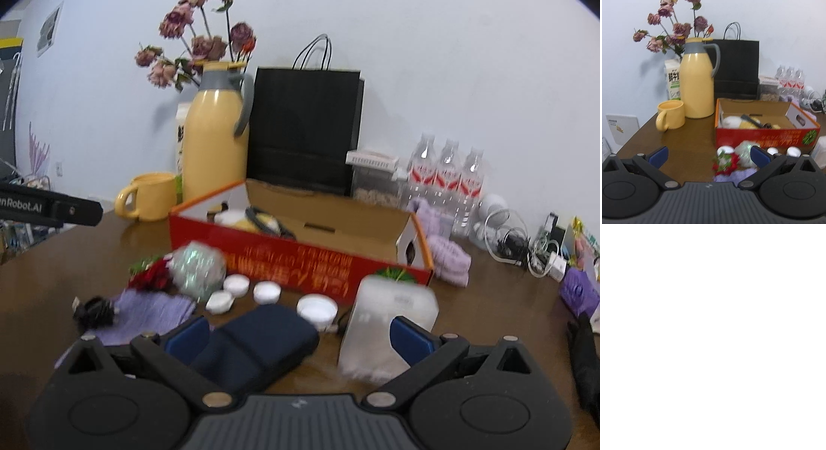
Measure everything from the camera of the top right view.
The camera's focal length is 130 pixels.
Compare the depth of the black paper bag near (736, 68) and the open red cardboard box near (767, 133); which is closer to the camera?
open red cardboard box
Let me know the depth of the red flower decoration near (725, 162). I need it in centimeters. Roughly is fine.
24
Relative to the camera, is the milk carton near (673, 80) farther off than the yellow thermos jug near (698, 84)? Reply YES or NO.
YES.
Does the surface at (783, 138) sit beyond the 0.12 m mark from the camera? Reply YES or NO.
YES.
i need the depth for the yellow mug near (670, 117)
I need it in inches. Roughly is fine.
16
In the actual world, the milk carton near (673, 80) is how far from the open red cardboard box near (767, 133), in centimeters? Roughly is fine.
45
